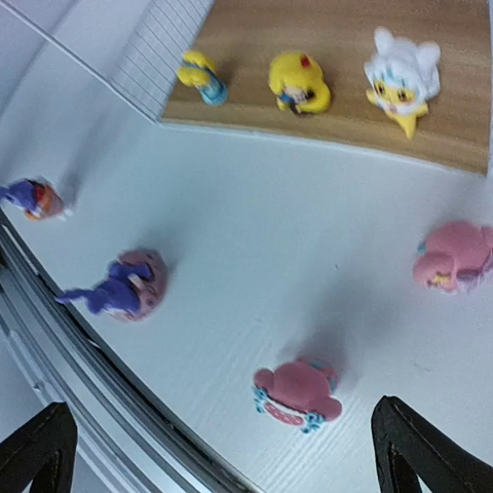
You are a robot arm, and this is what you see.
Hauling the pink toy at x=459, y=259 over to the purple plastic bunny at x=121, y=295, which side of the pink toy at x=459, y=259 is the trailing side, right or left?
A) left B) right
B) right
Suppose you trimmed away the right half of the picture. Would most of the pink toy at x=459, y=259 remain?
A) no B) yes
A) no
Working right-to-left across the frame, which of the purple plastic bunny at x=121, y=295 and the yellow toy at x=196, y=72 gets handled last, the yellow toy at x=196, y=72 or the purple plastic bunny at x=121, y=295?
A) the yellow toy B) the purple plastic bunny
B) the purple plastic bunny
If someone viewed this photo upside down, would the pink toy at x=459, y=259 look lower than the yellow toy at x=196, y=72 to them?
A) yes B) no
B) no
Would the yellow toy at x=196, y=72 need a longer hook than the pink toy at x=459, y=259 to pull it in to the camera?
A) no B) yes
B) yes
